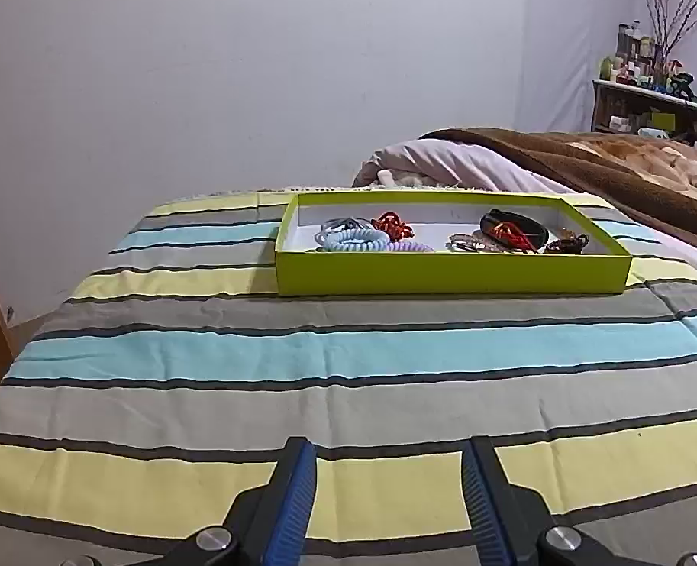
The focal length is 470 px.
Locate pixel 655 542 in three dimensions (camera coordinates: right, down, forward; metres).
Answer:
(0.129, 0.108, 0.144)

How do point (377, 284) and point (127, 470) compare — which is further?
point (377, 284)

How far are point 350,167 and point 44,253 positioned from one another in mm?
1038

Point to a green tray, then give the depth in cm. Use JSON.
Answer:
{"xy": [452, 275], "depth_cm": 33.3}

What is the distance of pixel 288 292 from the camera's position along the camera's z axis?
339mm

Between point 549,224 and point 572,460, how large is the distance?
1.083 ft

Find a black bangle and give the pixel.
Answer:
(522, 222)

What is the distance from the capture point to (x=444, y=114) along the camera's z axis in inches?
68.20

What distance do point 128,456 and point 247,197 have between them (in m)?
0.402

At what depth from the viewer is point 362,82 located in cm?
149.2

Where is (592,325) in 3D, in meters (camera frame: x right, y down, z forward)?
(0.174, 0.028, 0.302)

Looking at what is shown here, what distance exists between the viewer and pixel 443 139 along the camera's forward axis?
88.5 cm

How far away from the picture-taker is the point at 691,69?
1962mm

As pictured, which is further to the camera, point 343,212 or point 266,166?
point 266,166

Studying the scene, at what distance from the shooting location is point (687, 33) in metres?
1.907

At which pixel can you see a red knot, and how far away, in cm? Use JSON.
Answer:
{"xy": [392, 227], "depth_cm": 41.5}

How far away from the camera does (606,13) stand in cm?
201.4

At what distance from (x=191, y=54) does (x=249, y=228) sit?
986 mm

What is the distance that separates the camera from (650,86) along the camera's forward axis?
2066 mm

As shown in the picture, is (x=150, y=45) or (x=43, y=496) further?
(x=150, y=45)
